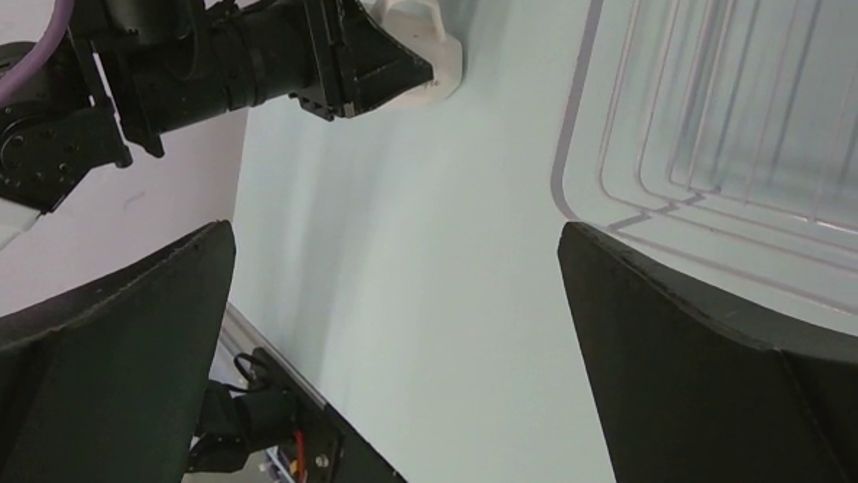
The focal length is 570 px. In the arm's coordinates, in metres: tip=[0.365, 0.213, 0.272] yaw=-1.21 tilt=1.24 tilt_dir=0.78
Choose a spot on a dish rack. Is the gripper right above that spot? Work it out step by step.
Dish rack: pixel (707, 142)
Where the gripper would land: (746, 240)
Error right in the image ≈ -0.015 m
Error up in the image ≈ 0.057 m
Image right, in the arm's axes = (cos(yaw), sin(yaw)) = (cos(-1.21), sin(-1.21)) = (0.353, -0.936)
Image up, in the arm's axes = (-sin(yaw), cos(yaw)) = (0.936, 0.353)
Move = error right · image right + error up · image up = -0.015 · (0.353, -0.936) + 0.057 · (0.936, 0.353) = (0.048, 0.034) m
New position = tip + move = (0.365, 0.213) + (0.048, 0.034) = (0.413, 0.247) m
Length of the move = √(0.048² + 0.034²) = 0.059 m
Lined up (within 0.02 m)? 0.059 ≥ 0.02, so no
